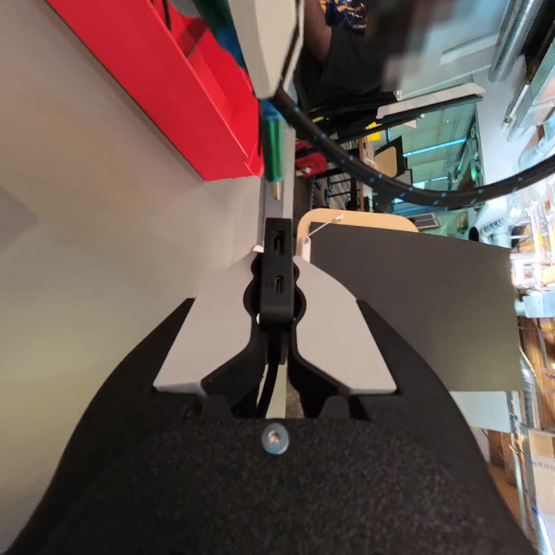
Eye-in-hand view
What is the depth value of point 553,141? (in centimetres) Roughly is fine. 312
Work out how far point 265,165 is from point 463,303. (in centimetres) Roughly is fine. 51
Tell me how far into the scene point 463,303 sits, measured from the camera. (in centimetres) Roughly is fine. 44
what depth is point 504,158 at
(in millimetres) 4280
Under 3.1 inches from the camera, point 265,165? no
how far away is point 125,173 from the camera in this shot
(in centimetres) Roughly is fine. 27
